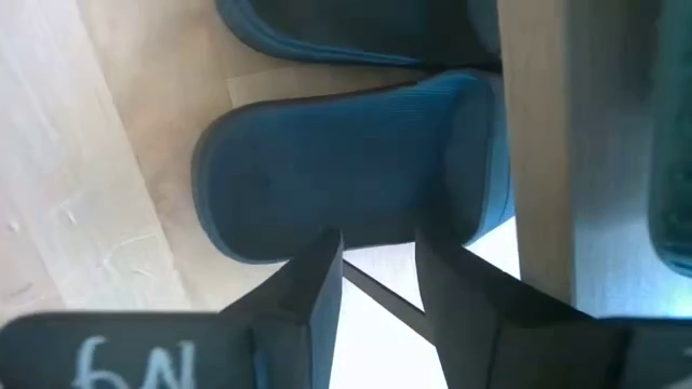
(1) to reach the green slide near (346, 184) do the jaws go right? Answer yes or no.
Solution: No.
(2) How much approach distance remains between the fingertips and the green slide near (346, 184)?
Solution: ~7.2 centimetres.
